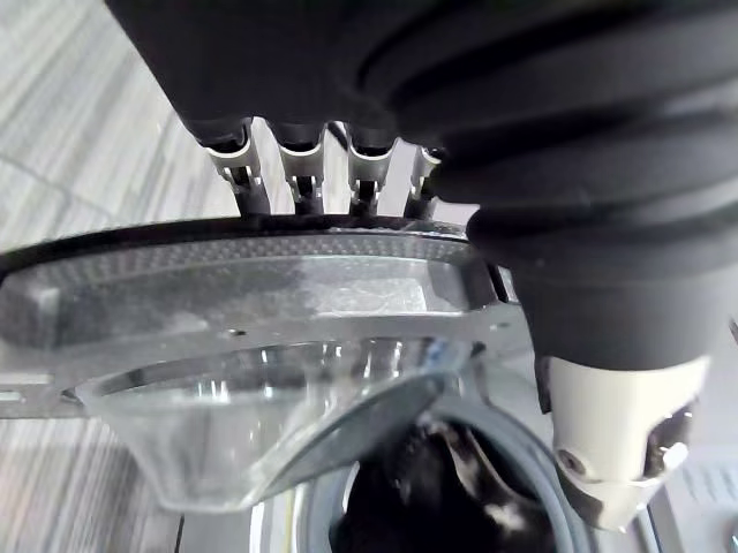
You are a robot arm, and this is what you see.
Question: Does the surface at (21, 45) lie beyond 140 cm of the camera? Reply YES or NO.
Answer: NO

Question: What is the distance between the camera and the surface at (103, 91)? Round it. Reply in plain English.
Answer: It's about 65 cm away.

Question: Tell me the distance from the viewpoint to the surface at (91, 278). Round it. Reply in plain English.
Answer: 8 cm, roughly.

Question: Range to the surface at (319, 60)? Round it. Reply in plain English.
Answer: Roughly 6 cm from the viewpoint.

